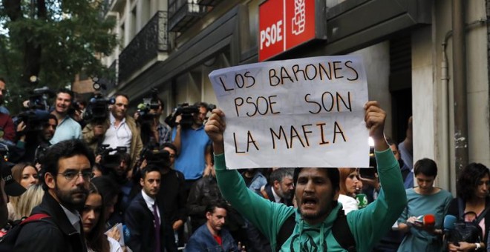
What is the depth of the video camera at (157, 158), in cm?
735.2
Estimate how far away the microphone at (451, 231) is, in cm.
562.5
